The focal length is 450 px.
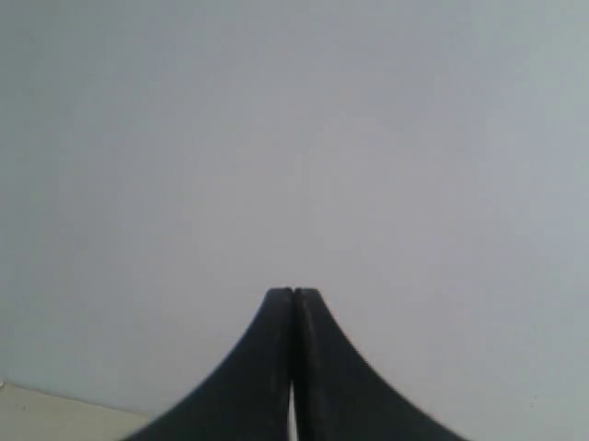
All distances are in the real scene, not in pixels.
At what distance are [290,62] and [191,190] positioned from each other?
0.676 ft

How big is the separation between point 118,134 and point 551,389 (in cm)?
68.2

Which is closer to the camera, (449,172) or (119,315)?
(449,172)

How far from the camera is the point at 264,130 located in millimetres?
558

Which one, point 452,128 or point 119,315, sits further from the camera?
point 119,315

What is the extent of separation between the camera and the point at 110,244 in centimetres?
62.0

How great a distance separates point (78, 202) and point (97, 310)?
160mm

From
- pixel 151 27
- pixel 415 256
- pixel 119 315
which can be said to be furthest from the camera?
pixel 119 315

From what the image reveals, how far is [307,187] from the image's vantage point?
0.58m

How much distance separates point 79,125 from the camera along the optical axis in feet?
1.88

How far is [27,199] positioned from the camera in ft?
1.99

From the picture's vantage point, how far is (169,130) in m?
0.57

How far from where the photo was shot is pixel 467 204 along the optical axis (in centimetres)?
57.3

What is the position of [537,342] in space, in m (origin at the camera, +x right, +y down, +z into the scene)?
(0.333, 0.193, 0.622)

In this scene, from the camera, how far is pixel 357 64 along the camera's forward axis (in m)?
0.53

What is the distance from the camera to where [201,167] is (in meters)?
0.58

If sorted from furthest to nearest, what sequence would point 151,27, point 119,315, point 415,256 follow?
1. point 119,315
2. point 415,256
3. point 151,27

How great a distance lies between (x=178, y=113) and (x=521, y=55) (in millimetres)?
404

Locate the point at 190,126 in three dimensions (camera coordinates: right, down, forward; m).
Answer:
(-0.126, -0.092, 0.563)

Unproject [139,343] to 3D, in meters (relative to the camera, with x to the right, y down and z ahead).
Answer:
(-0.222, 0.207, 0.660)

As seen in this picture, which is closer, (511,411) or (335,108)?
(335,108)

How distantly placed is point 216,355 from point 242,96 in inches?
14.55

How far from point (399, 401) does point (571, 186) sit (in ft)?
1.93
